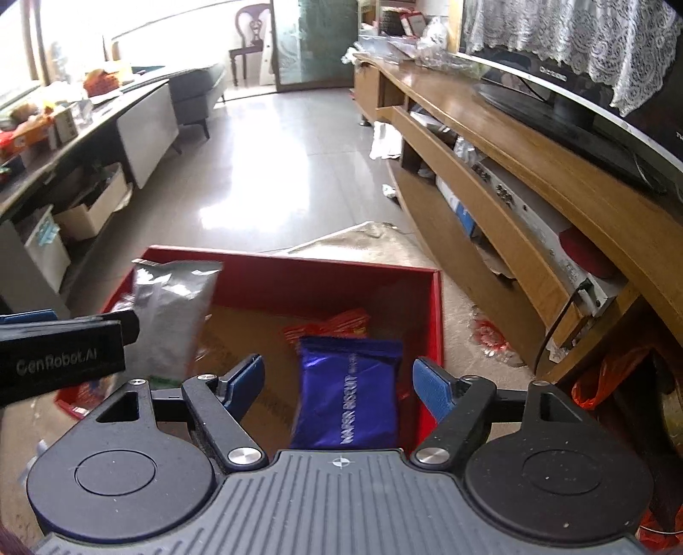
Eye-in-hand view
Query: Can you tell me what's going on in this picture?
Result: A gripper with two blue-tipped fingers is held over an open red box of packets on the floor of a bright, cluttered living room.
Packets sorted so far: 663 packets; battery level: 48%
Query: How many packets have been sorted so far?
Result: So far, 663 packets have been sorted.
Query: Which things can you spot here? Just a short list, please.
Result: Gripper, box, packets, television, wooden stand, chair
Query: In terms of distance from the camera, does the silver packet at pixel (x=170, y=316) exceed the wooden TV cabinet at pixel (x=512, y=141)? Yes or no?
Result: No
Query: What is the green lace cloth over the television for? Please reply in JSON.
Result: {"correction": "The lace cloth over the television is white, not green.", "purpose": "It seems to be a decorative or dust cover."}
